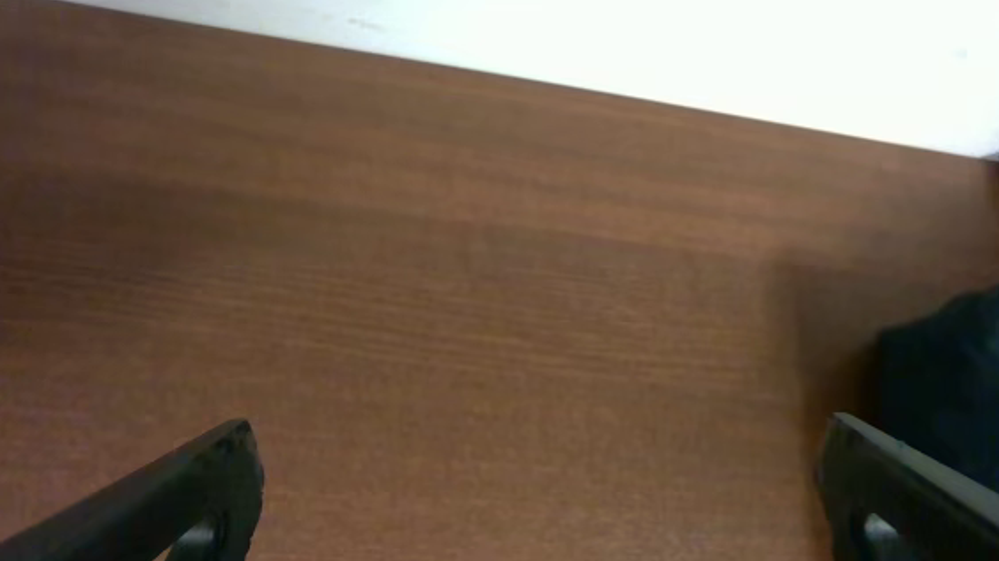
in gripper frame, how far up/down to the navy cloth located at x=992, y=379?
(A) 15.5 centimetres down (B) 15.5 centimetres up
(A)
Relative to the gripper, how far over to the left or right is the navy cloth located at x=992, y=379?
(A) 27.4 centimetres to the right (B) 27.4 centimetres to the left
(A)
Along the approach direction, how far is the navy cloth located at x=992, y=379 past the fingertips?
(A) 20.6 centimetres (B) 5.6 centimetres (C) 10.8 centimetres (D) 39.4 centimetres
(A)
